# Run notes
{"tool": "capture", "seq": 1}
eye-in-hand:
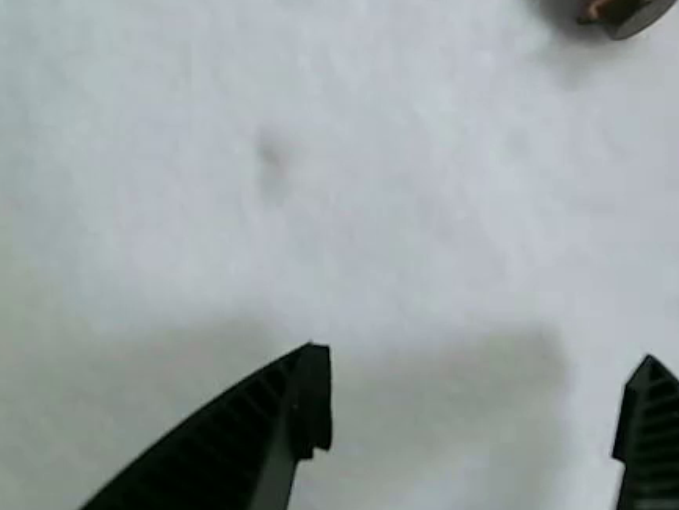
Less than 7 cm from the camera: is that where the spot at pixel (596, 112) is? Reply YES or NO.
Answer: NO
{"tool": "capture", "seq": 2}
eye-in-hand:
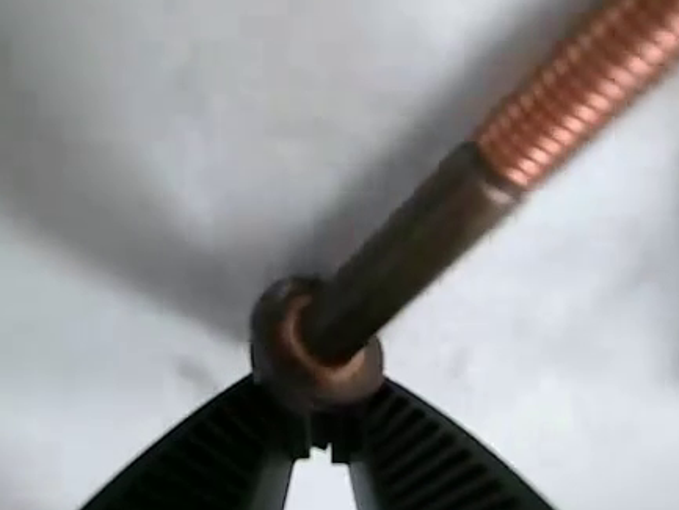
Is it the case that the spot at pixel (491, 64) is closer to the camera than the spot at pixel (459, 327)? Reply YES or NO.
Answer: YES
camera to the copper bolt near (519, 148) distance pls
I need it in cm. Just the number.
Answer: 8.1
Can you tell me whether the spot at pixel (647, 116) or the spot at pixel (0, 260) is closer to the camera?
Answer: spot at pixel (647, 116)
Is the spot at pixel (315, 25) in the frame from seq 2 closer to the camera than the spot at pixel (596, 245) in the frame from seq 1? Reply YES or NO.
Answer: YES
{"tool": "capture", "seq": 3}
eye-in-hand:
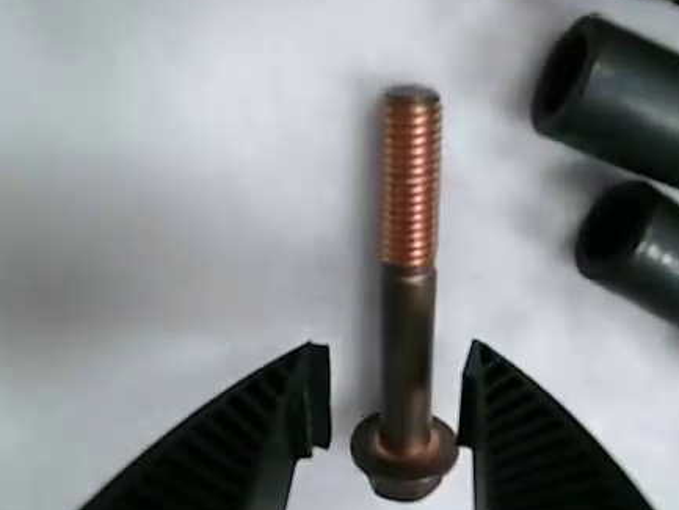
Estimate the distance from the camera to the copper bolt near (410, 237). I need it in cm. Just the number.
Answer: 11.5
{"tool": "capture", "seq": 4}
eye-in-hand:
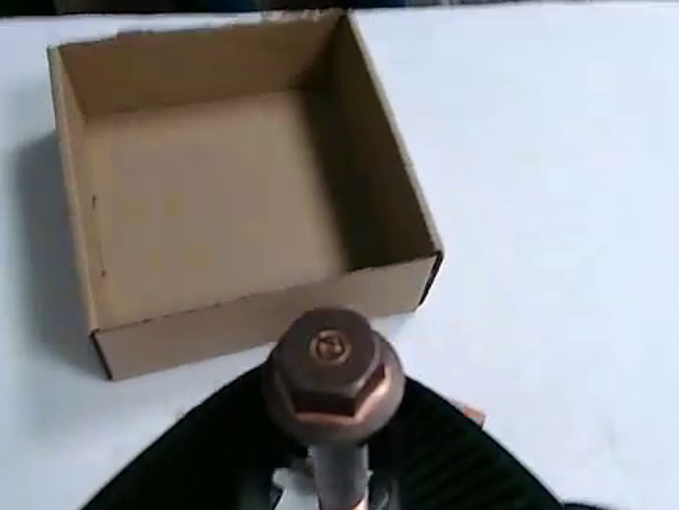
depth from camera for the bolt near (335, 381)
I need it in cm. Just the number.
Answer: 10.5
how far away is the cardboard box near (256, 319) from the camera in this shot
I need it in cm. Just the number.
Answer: 31.0
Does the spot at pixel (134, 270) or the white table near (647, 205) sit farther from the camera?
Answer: white table near (647, 205)
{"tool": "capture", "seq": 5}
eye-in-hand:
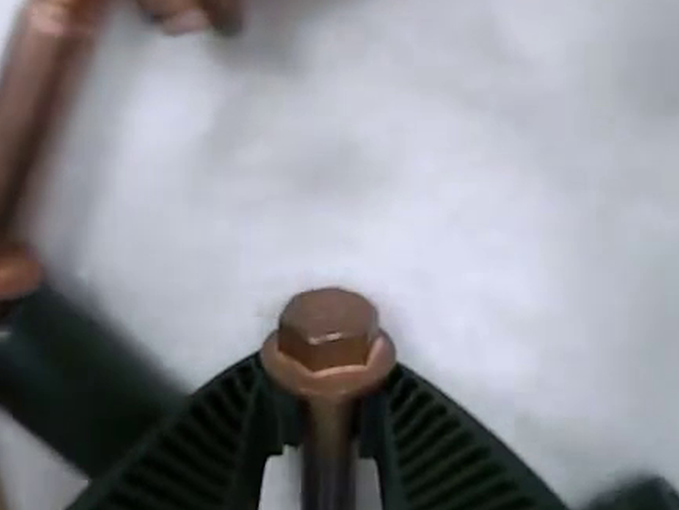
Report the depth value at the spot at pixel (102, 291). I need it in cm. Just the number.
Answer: 11.6
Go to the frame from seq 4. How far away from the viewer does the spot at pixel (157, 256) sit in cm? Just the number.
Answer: 35.5
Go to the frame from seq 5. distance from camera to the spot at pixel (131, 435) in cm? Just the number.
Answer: 11.8
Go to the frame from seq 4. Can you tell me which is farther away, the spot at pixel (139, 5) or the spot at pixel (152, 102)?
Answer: spot at pixel (139, 5)
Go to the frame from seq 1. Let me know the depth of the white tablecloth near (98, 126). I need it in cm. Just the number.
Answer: 16.5
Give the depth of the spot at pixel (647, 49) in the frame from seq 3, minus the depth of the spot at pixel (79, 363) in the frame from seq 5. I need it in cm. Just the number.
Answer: -2.1
